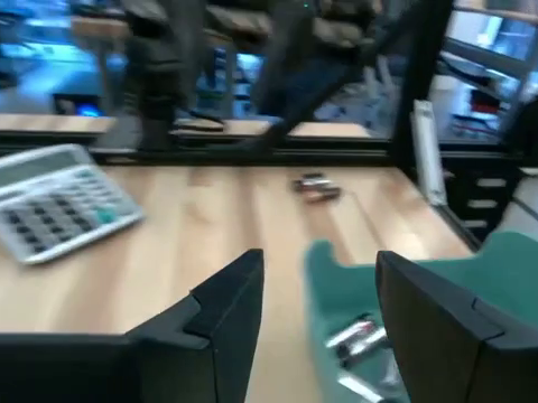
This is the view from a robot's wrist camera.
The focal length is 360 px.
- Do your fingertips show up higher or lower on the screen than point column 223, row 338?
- higher
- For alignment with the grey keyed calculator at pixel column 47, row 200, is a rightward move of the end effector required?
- no
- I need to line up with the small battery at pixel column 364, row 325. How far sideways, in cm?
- right: 5 centimeters
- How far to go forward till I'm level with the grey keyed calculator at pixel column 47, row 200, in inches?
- about 10 inches
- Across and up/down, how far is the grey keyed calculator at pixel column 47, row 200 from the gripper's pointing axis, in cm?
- left: 27 centimeters, then down: 7 centimeters
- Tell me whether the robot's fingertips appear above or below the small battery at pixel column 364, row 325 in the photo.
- above
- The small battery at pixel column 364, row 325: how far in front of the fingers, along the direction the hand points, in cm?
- about 14 centimeters
